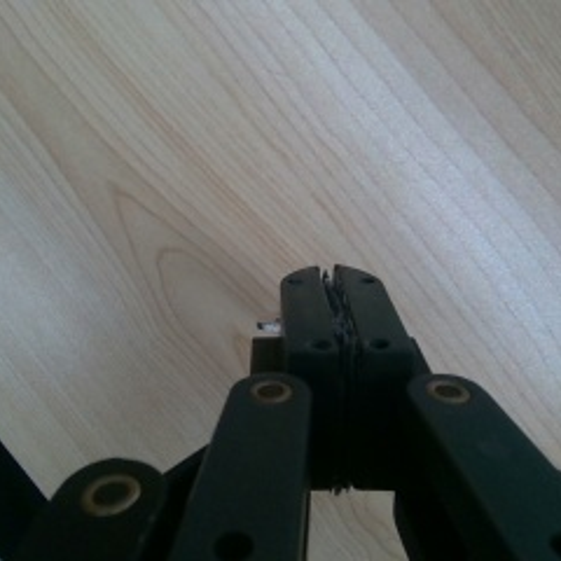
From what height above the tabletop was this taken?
about 18.8 centimetres

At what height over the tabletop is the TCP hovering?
about 7.6 centimetres

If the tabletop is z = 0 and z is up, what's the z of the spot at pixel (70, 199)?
about 0.0 centimetres

